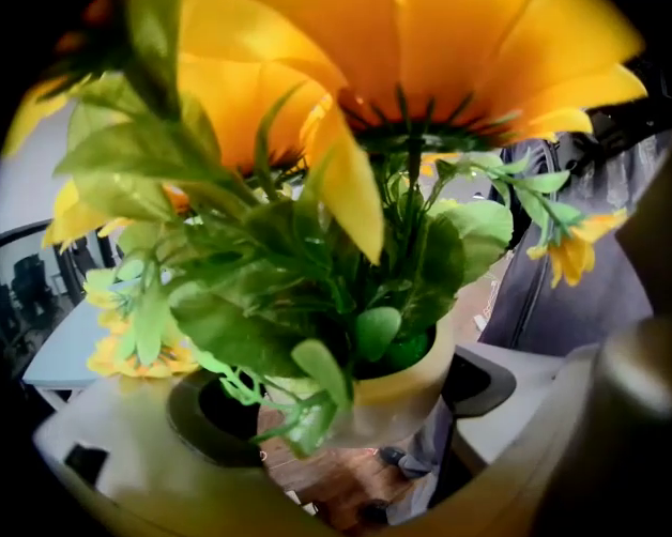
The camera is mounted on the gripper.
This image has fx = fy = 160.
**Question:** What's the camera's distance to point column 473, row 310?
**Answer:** roughly 1.49 m

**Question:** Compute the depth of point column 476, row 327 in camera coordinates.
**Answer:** roughly 1.26 m

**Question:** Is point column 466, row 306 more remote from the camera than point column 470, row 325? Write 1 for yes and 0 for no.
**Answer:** 1

